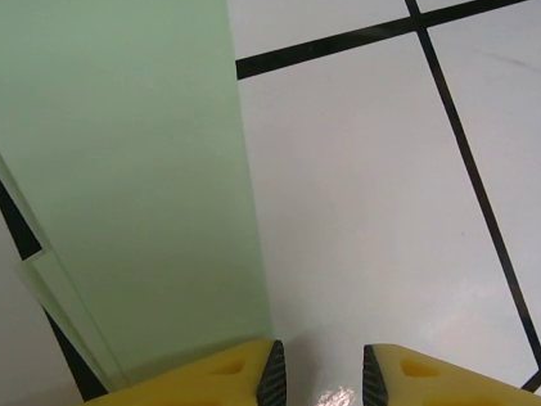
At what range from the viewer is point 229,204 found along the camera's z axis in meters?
0.099

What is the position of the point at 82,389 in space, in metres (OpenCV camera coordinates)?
(-0.030, 0.030, 0.085)

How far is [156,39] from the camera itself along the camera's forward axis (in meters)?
0.096

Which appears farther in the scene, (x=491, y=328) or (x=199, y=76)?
(x=491, y=328)

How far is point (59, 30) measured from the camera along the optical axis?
0.088 m

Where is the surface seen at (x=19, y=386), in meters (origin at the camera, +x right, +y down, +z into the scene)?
(-0.038, 0.028, 0.081)

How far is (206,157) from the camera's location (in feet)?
0.321

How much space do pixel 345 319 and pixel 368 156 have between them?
0.037 meters

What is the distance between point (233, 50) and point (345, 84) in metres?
0.027

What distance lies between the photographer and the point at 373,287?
0.112 m

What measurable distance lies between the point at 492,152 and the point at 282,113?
6.5cm

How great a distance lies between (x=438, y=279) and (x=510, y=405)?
0.056 meters

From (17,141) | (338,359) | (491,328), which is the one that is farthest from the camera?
(491,328)

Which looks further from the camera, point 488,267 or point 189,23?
point 488,267

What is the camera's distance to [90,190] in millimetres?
88

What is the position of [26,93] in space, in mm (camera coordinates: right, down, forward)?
(-40, -18, 85)

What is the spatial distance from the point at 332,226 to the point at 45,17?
0.066 metres

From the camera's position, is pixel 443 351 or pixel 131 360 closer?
pixel 131 360

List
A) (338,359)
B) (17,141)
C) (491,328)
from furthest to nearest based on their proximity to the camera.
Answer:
(491,328) > (338,359) > (17,141)

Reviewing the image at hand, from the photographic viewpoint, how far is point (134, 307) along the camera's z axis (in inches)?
3.53

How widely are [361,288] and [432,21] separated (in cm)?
7.2

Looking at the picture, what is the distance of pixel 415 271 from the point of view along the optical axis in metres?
0.118

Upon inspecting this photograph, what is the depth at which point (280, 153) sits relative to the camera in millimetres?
105
